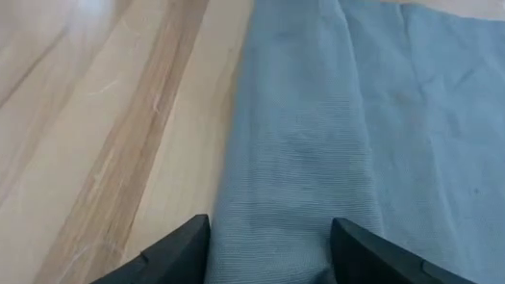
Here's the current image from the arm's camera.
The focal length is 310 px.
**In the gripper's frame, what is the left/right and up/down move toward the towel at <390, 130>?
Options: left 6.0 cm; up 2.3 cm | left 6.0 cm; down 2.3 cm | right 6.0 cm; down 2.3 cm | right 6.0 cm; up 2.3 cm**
right 6.0 cm; up 2.3 cm

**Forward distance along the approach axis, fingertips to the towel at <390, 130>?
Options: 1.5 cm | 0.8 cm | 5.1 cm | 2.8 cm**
5.1 cm

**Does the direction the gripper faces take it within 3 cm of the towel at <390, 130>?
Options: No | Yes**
No

